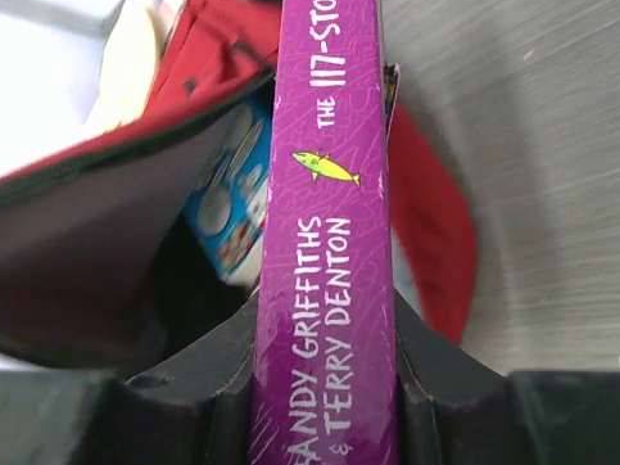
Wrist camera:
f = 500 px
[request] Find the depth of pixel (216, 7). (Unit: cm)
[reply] 46.9
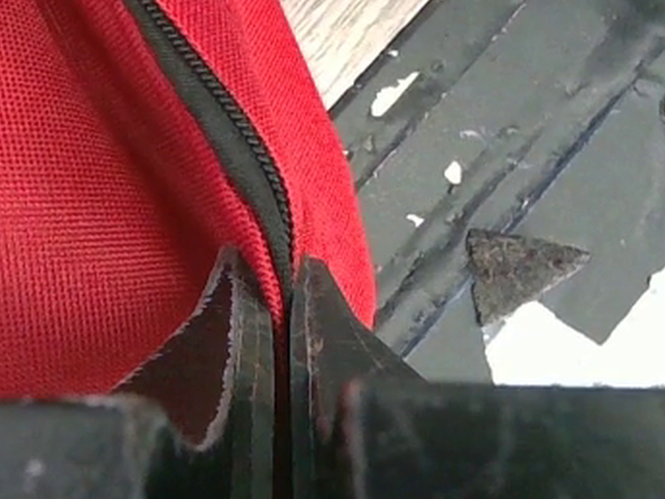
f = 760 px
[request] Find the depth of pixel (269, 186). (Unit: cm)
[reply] 13.0
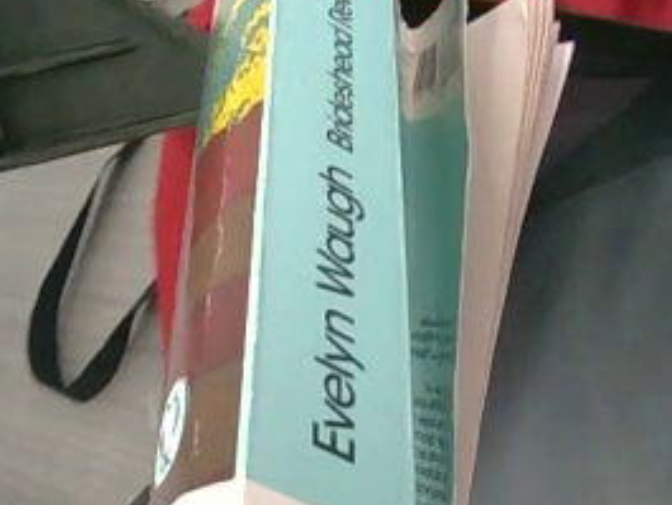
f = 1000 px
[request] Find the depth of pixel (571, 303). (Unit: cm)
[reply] 42.9
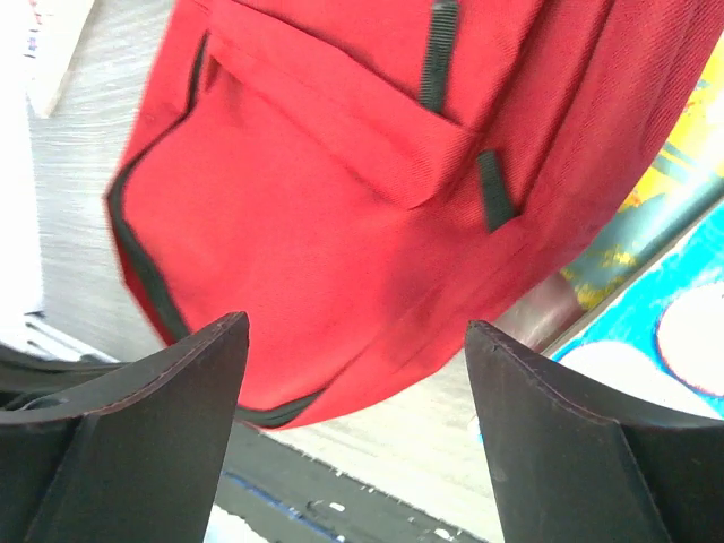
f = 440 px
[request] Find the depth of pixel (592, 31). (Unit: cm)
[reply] 16.3
